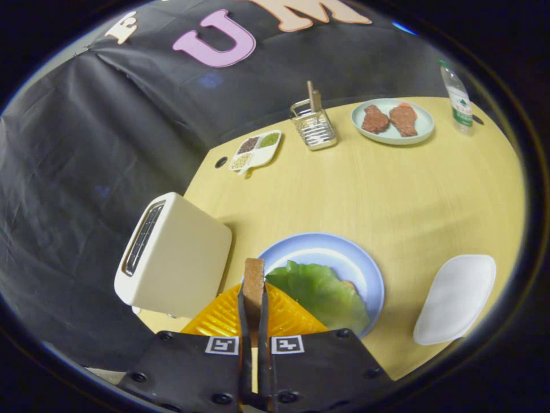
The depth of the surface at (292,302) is 10.8 cm.
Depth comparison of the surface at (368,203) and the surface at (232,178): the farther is the surface at (232,178).
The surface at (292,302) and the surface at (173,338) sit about 7.8 cm from each other.
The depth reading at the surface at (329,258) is 23.7 cm.
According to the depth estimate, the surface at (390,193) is 25.9 cm from the camera.
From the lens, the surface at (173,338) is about 5.4 cm away.
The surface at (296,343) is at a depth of 6.0 cm.
